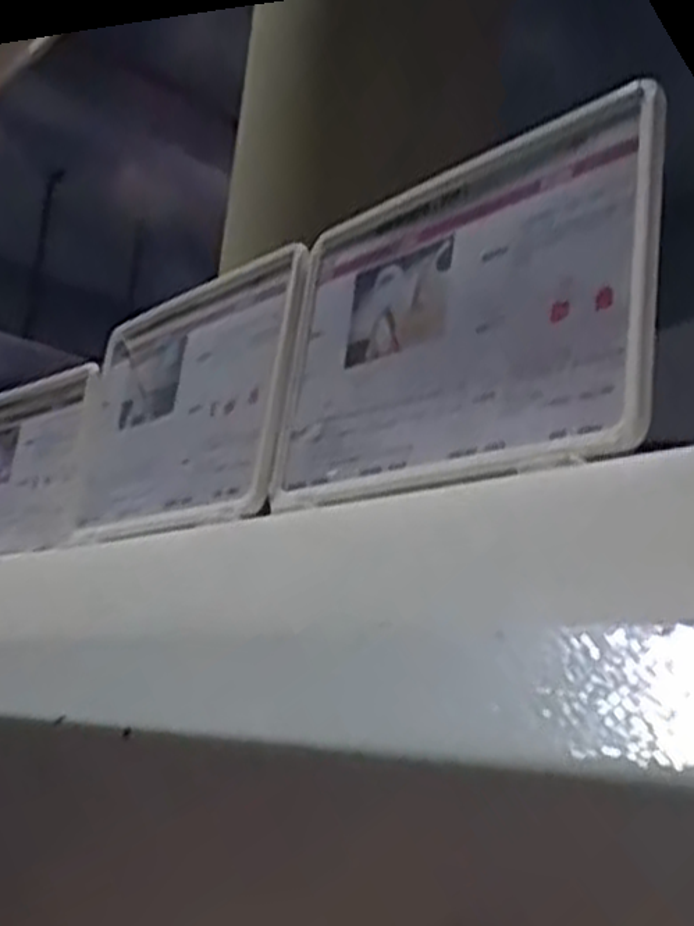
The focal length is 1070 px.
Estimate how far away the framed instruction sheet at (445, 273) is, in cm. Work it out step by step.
Edge pixels: (654, 80), (275, 511)
True span: about 36.3 cm
Span in the image = sqrt((654 - 275)^2 + (511 - 80)^2) = 574 px
Depth = focal length * true span / span in the image = 1070 * 36.3 / 574 = 67.7 cm
